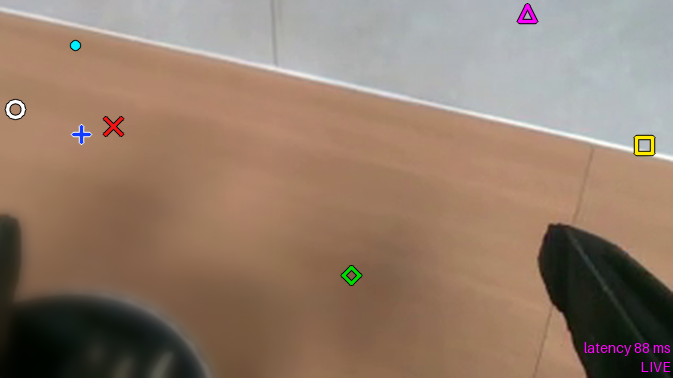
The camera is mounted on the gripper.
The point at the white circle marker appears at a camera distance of seventy-four centimetres.
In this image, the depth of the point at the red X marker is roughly seventy-two centimetres.
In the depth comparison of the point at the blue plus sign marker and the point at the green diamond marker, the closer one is the point at the green diamond marker.
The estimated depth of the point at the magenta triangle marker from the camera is sixty-four centimetres.
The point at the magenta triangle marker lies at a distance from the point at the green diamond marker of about twenty-seven centimetres.
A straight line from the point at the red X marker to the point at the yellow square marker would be fifty-two centimetres long.
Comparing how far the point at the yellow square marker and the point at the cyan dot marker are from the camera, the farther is the point at the cyan dot marker.
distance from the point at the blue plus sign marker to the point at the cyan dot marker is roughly seventeen centimetres
